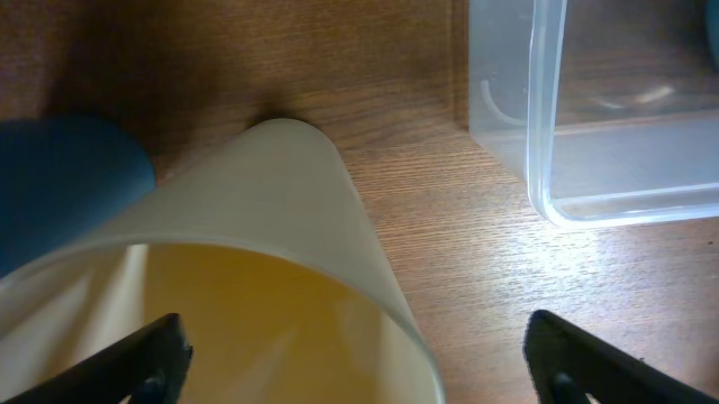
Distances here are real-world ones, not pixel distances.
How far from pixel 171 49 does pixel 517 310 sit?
290 mm

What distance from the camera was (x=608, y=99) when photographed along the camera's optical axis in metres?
0.222

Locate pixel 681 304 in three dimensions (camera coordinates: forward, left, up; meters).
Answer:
(0.292, -0.259, -0.082)

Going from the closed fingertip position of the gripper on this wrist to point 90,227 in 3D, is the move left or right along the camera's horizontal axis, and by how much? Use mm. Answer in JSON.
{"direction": "left", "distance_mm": 113}

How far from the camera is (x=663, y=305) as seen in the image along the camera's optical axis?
29.0 cm

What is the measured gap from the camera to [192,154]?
8.45 inches

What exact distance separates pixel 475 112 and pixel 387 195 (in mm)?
74

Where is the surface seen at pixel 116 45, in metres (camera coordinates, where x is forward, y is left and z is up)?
(0.191, 0.129, 0.083)

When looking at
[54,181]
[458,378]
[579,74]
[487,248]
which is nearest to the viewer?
[54,181]

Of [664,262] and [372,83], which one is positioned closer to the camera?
[372,83]

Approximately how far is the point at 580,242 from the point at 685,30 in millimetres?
142

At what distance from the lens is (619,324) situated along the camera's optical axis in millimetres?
294

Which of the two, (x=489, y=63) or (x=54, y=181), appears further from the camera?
(x=489, y=63)

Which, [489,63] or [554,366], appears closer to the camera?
[554,366]

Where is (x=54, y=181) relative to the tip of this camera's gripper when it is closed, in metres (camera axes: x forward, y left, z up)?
(0.046, 0.119, 0.042)

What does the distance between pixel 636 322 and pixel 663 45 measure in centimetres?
21.3

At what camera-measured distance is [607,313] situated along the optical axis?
28.8 centimetres

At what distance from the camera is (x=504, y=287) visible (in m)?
0.271

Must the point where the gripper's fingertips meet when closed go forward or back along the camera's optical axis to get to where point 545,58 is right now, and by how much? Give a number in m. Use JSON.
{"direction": "forward", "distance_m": 0.019}

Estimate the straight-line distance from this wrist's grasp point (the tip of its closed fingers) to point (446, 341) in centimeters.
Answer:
21.6

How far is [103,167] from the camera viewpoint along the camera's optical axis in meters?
0.173

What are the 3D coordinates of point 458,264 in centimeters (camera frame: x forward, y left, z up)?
(25.9, -7.0, -4.4)

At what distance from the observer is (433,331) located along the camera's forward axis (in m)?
0.281

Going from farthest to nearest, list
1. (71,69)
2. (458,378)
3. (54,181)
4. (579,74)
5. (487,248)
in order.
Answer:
(458,378) → (487,248) → (579,74) → (71,69) → (54,181)

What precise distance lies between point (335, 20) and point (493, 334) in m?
0.252

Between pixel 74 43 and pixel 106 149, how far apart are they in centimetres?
6.1

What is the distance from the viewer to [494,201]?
24.3cm
